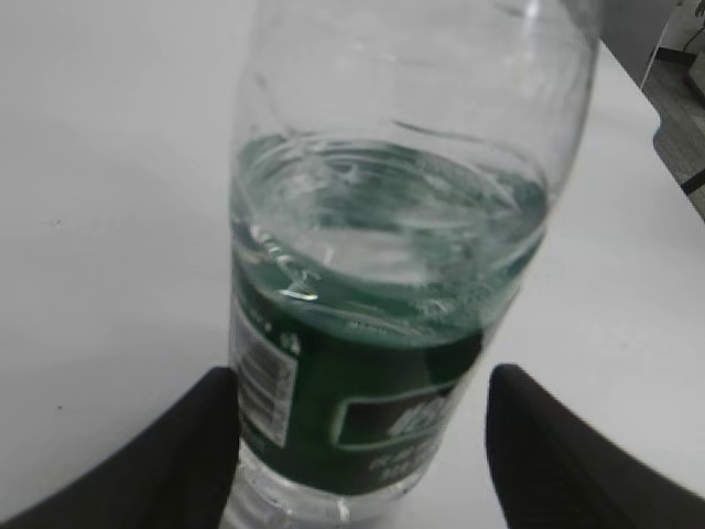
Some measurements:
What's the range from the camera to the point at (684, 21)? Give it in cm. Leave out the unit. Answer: 216.4
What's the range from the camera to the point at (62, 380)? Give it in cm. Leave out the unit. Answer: 16.3
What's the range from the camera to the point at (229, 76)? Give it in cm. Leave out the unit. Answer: 31.7
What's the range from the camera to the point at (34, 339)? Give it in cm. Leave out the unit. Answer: 17.1
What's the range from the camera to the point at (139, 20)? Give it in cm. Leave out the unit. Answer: 34.9
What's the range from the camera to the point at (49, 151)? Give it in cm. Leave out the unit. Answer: 23.9
